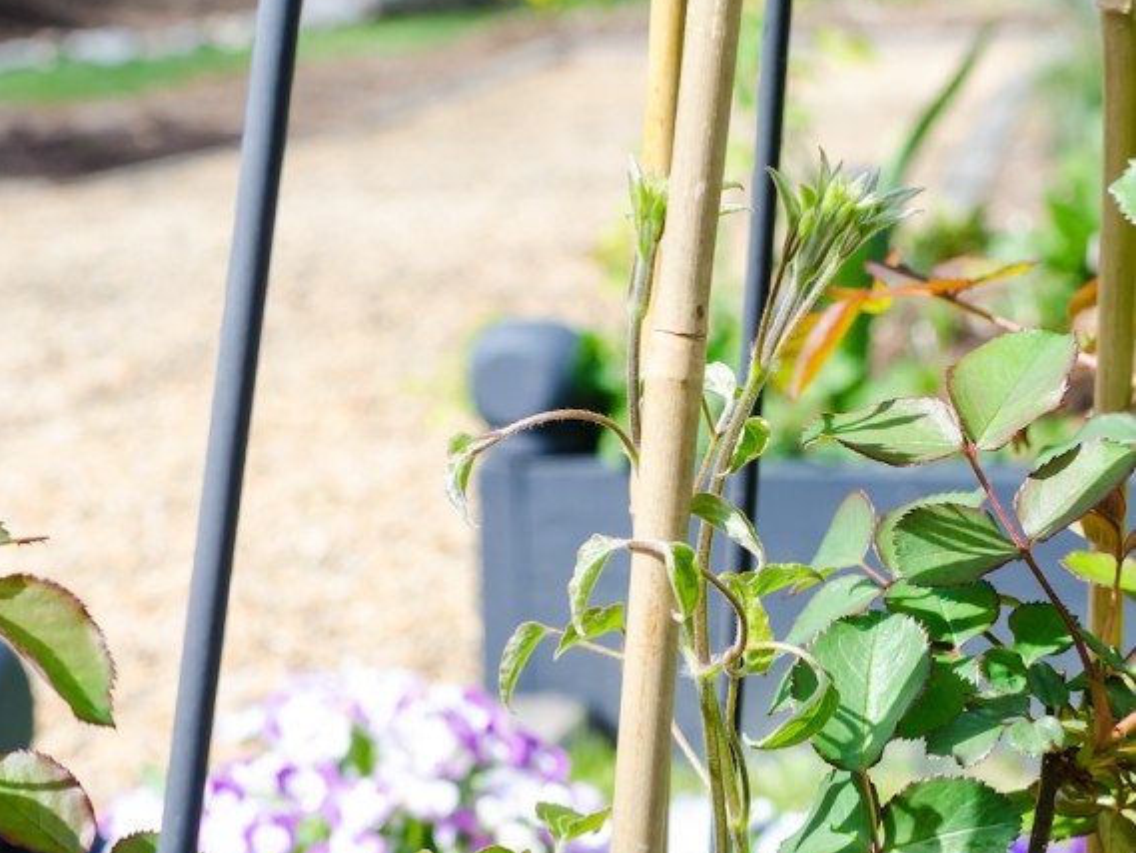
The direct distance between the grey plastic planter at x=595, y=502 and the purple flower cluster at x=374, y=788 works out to 0.72 m.
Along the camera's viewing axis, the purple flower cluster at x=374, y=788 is 1.54 m out.
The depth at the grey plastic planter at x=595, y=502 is 2.23 m.
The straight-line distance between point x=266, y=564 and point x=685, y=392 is 2.23 m.
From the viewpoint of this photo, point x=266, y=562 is 3.01 m away.
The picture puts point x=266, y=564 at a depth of 3.01 m.
